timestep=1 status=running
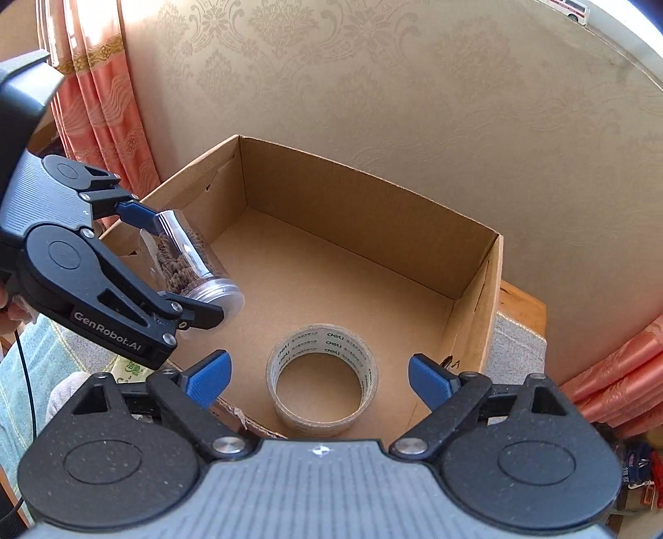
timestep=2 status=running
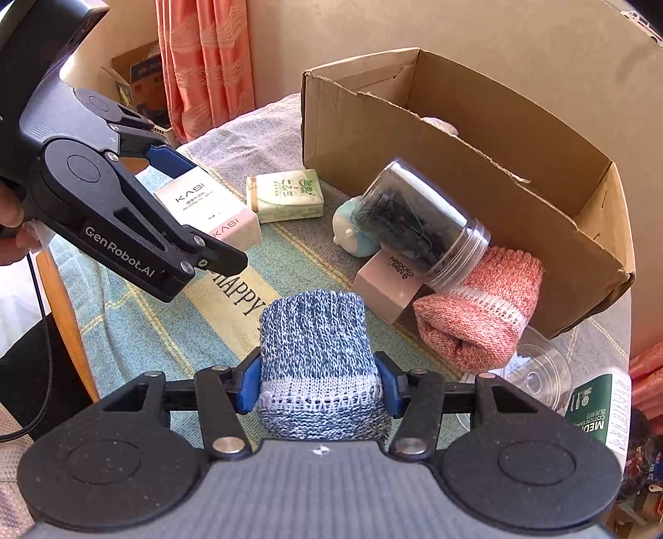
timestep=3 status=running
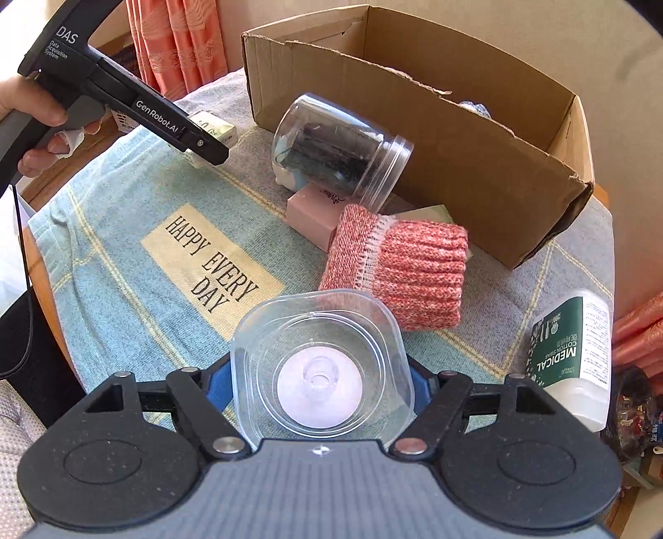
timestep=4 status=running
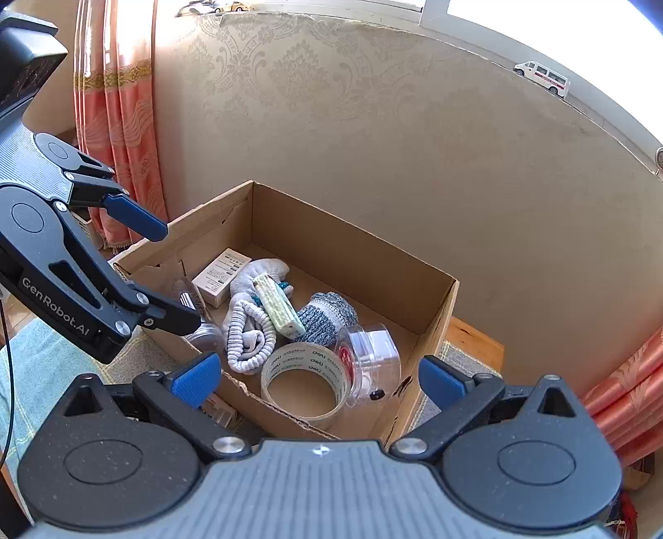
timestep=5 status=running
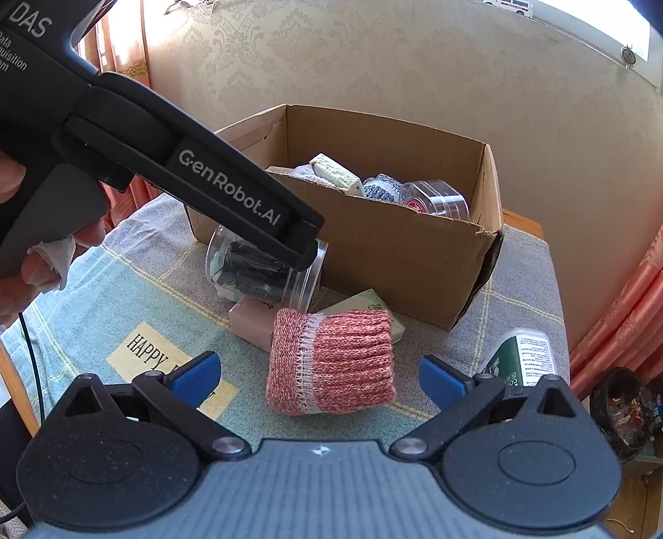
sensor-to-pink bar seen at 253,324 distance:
0.219 m
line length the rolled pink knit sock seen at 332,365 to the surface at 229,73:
0.839 m
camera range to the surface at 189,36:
0.621 m
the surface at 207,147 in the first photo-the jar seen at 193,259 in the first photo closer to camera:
the jar seen at 193,259 in the first photo
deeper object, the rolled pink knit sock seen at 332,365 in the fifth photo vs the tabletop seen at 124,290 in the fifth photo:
the tabletop
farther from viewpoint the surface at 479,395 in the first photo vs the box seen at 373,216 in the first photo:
the box seen at 373,216 in the first photo
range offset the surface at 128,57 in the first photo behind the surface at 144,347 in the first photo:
0.497 m
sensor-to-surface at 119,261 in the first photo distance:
0.133 m
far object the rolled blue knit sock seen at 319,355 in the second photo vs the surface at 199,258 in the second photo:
the surface at 199,258 in the second photo
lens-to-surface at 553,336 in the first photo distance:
0.598 m
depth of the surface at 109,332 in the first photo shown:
0.104 m
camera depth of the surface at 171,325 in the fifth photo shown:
0.248 m
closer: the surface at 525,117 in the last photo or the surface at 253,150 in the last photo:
the surface at 253,150 in the last photo
